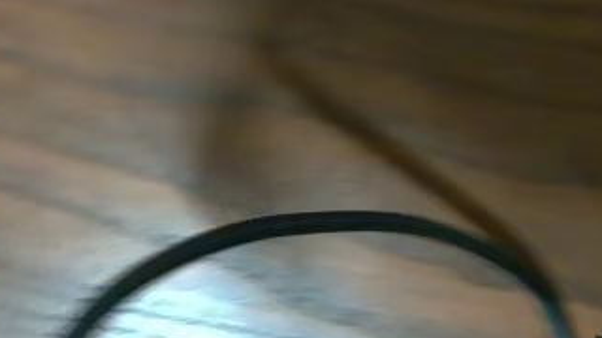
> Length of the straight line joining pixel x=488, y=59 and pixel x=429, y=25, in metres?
0.015 metres
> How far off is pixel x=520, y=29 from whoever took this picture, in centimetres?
13.5 centimetres
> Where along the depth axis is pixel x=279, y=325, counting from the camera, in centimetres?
14.7 centimetres
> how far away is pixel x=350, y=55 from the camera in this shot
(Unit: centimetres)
13.8 centimetres
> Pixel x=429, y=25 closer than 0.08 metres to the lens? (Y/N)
N
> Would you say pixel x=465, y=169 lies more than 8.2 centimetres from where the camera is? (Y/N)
Y
